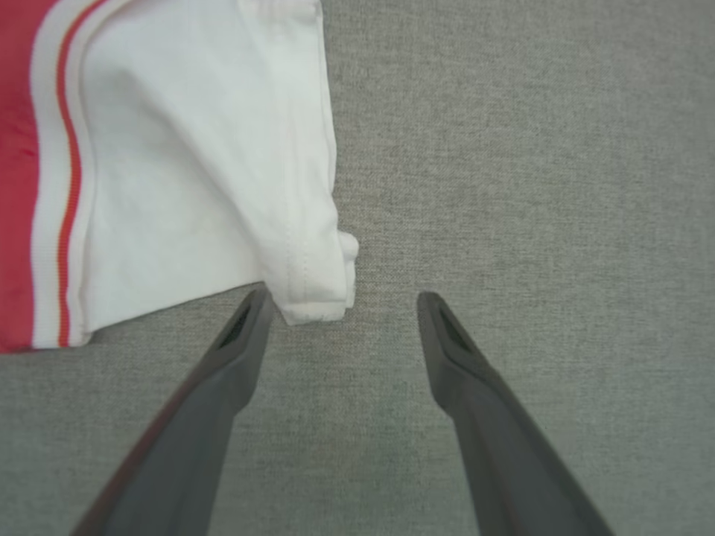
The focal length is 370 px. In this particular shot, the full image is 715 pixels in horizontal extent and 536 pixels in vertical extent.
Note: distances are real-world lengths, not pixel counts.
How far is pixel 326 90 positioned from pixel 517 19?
0.092 meters

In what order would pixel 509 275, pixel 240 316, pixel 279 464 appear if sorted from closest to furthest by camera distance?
pixel 240 316 < pixel 279 464 < pixel 509 275

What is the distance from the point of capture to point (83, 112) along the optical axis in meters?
0.110

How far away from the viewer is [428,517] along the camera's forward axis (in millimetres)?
137

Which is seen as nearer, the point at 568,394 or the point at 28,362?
the point at 28,362

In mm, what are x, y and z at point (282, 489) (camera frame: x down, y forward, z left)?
(78, 125, 26)

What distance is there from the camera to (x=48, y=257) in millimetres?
108

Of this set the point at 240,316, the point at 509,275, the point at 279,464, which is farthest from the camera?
the point at 509,275

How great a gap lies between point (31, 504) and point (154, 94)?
0.462ft

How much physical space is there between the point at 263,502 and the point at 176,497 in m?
0.082

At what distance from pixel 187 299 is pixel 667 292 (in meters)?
0.191

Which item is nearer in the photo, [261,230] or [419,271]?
[261,230]

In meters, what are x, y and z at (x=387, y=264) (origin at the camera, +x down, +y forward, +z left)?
(-0.001, 0.136, -0.011)

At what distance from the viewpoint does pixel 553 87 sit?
154 mm

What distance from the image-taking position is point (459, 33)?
14.8cm

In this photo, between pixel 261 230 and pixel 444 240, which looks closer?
pixel 261 230

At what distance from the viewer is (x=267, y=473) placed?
0.124 m

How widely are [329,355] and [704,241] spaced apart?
0.168 meters

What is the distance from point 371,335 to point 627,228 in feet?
0.379

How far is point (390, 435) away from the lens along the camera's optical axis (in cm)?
13.4

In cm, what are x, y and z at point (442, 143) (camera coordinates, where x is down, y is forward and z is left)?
(-4.8, 14.2, -3.2)

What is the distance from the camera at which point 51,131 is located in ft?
0.363

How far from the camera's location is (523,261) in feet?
0.480
